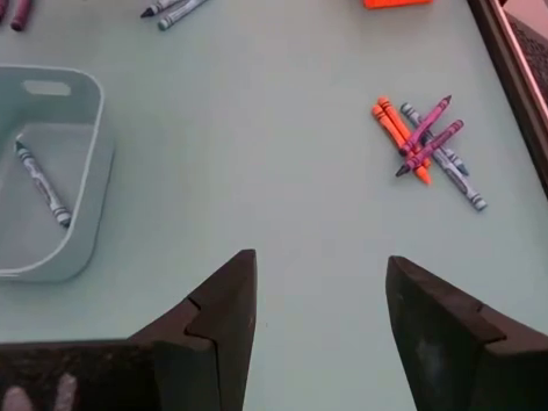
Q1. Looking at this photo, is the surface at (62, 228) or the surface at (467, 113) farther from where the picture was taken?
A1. The surface at (467, 113).

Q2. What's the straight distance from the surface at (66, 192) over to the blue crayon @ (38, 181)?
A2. 22 millimetres.

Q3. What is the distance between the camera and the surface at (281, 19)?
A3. 415 millimetres.

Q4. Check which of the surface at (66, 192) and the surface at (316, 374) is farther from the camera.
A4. The surface at (66, 192).

